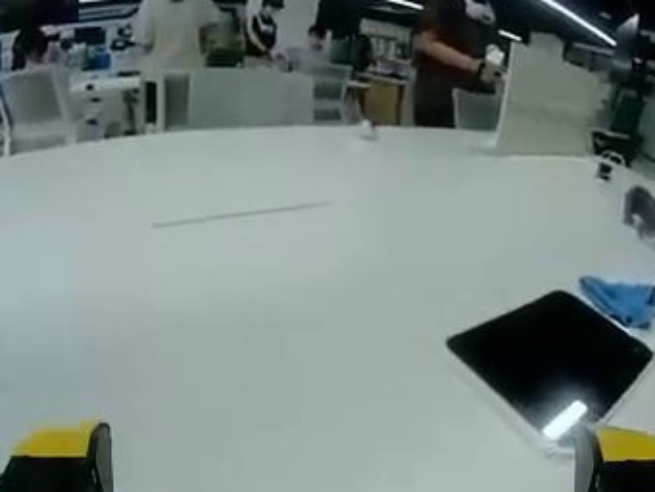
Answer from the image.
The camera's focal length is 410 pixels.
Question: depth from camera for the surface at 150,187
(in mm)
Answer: about 779 mm

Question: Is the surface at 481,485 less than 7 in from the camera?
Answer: no

